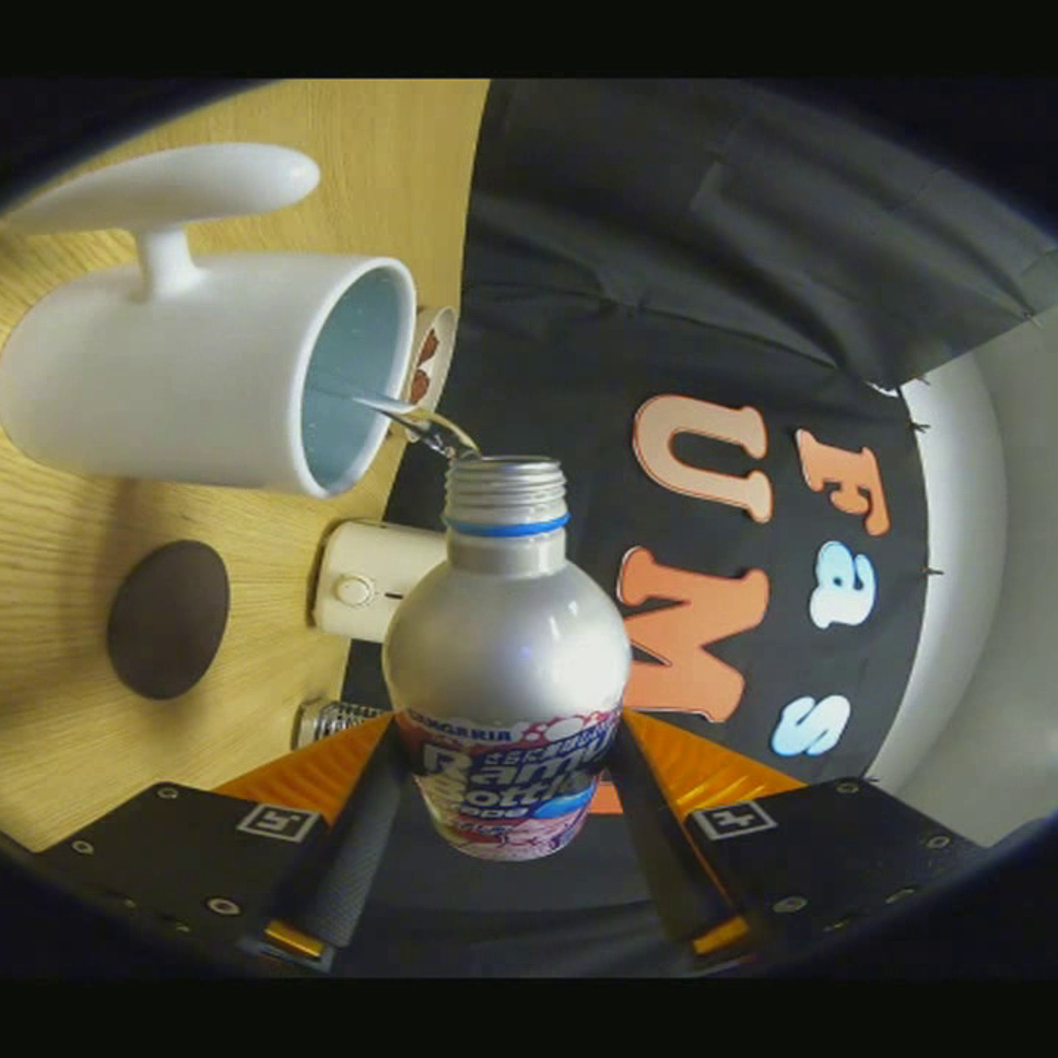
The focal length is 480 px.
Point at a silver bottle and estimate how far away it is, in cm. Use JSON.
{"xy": [504, 644], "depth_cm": 10.1}
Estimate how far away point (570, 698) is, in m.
0.103
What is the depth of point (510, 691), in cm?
10.0
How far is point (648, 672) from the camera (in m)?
0.673
